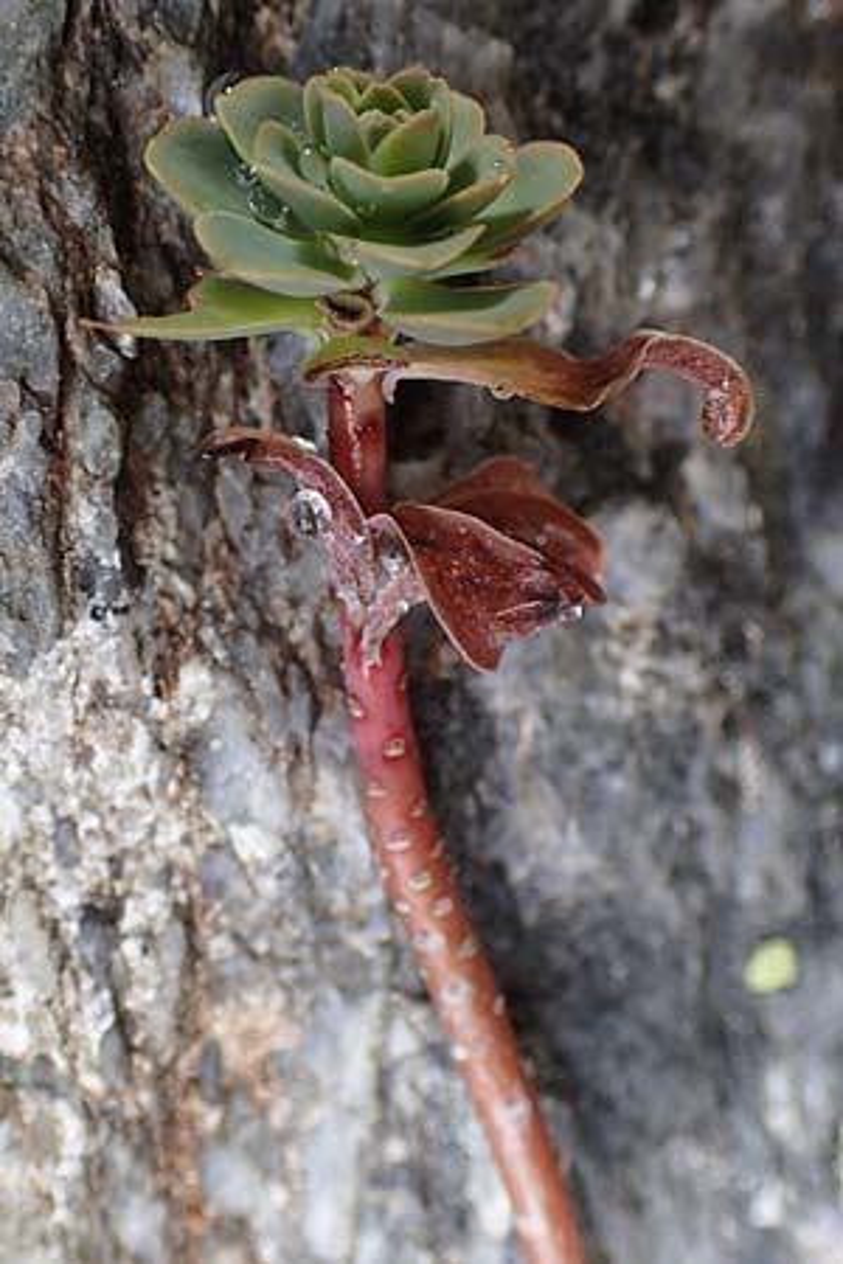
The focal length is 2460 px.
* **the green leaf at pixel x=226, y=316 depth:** 18.8 centimetres
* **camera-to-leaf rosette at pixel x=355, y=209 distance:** 18.6 centimetres
